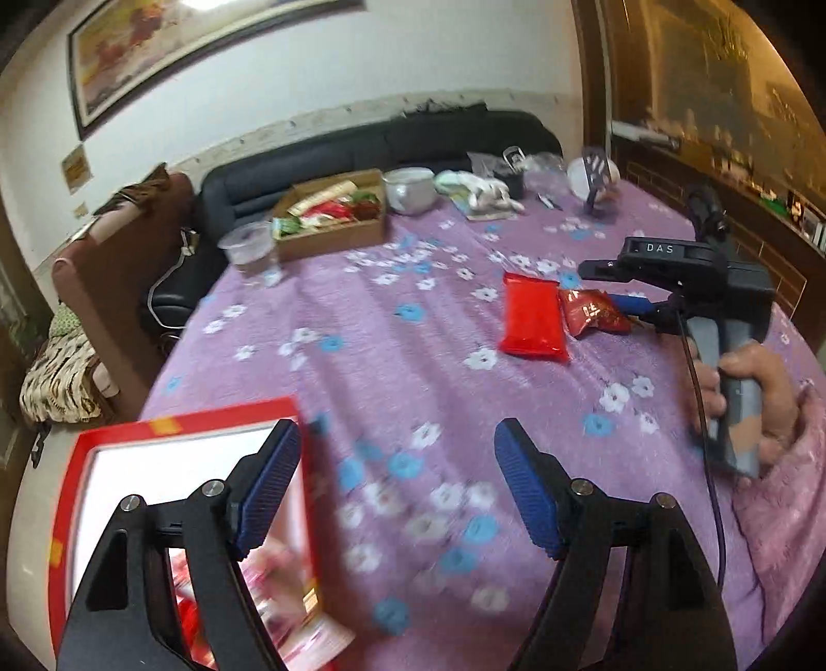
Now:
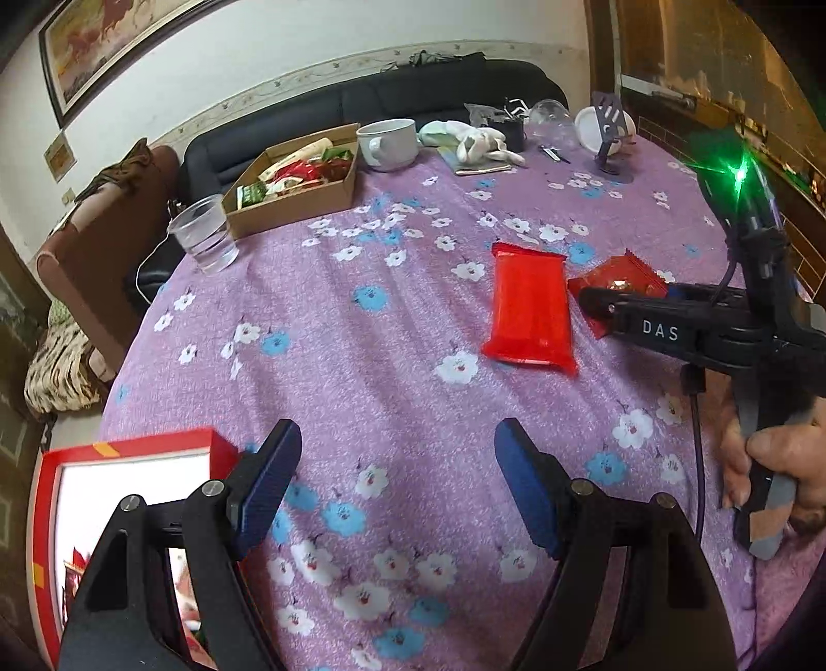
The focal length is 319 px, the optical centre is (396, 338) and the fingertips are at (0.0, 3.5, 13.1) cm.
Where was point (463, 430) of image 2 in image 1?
[489, 400]
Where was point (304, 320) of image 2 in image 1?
[355, 327]
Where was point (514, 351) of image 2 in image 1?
[523, 347]
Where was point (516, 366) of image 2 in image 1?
[524, 357]
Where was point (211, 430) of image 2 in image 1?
[287, 404]
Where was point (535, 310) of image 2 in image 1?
[537, 318]
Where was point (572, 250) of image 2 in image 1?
[563, 278]
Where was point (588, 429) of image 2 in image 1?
[580, 398]
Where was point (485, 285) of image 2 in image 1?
[497, 304]
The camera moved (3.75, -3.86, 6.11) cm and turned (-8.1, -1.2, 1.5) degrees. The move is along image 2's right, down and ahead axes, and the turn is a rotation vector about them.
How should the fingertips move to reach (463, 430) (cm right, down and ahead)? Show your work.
Match in image 1: (489, 400)
Lens distortion: small
Without the rotation = (489, 400) rotated by (8.1, 1.2, -1.5) degrees = (496, 352)
Shift in y = 352 − 430 = -78 px
Pixels from centre = 352 − 338 = 14 px
Depth = (focal length × move down − pixels from centre × move ahead) ÷ shift = (319 × (-3.86) − 14 × 6.11) ÷ (-78) = (-1231.34 − 85.54) ÷ (-78) = -1316.88 ÷ (-78) = 16.9 cm
Right of the camera ≈ 3.7 cm
Down from the camera ≈ 5.1 cm
Offset = (right, down, depth) − fingertips = (3.7, 5.1, 16.9) − (0.0, 3.5, 13.1) = (3.7, 1.6, 3.8) cm
Would closing now pinch that exact spot? no
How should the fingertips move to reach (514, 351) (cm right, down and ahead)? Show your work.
Match in image 1: (523, 347)
Lens distortion: small
Without the rotation = (523, 347) rotated by (8.1, 1.2, -1.5) degrees = (531, 298)
Shift in y = 298 − 351 = -53 px
Pixels from centre = 298 − 338 = -40 px
Depth = (focal length × move down − pixels from centre × move ahead) ÷ shift = (319 × (-3.86) − (-40) × 6.11) ÷ (-53) = (-1231.34 − (-244.4)) ÷ (-53) = -986.94 ÷ (-53) = 18.6 cm
Right of the camera ≈ 7.2 cm
Down from the camera ≈ 0.8 cm
Offset = (right, down, depth) − fingertips = (7.2, 0.8, 18.6) − (0.0, 3.5, 13.1) = (7.2, -2.7, 5.5) cm
Would closing now pinch that exact spot? no
